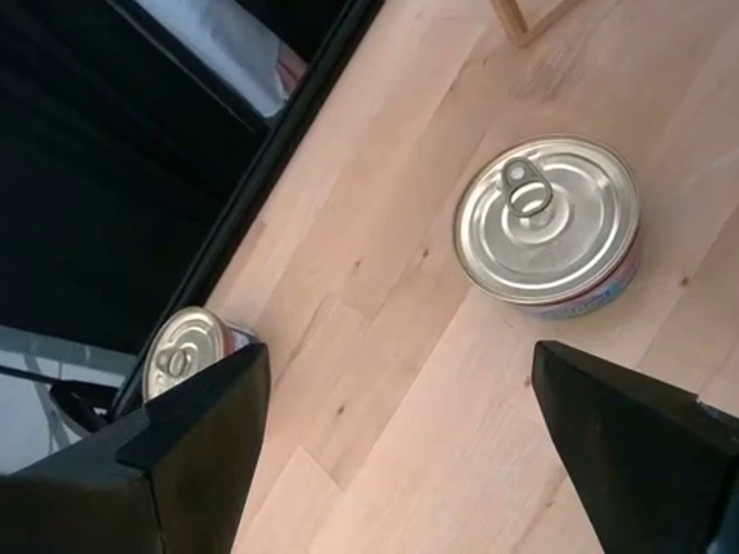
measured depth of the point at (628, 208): 22 cm
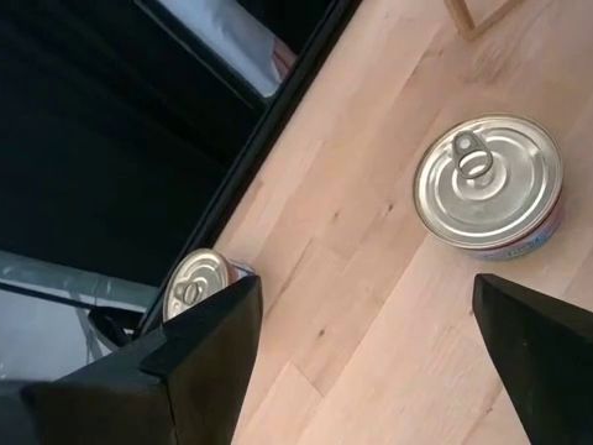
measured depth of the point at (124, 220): 126 cm
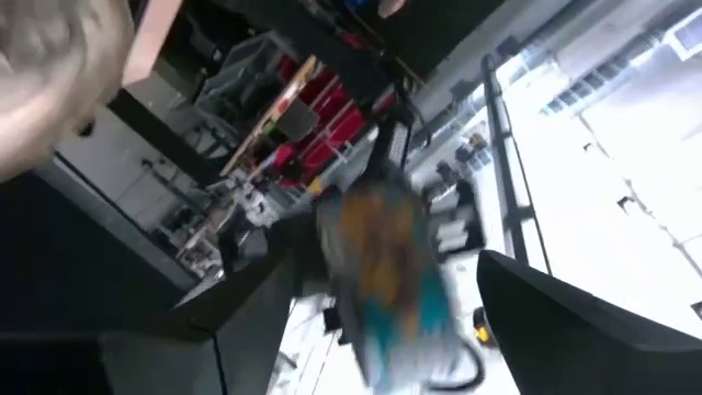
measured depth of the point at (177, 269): 134 cm
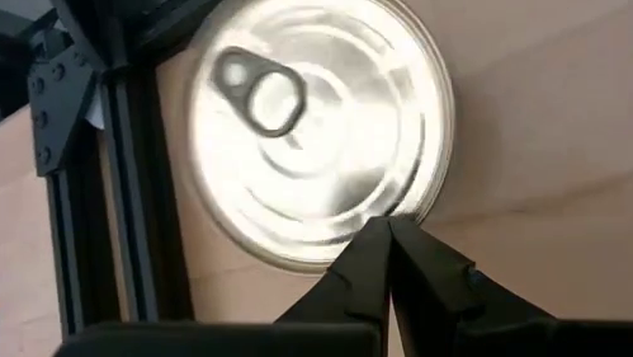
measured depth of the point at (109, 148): 22 cm
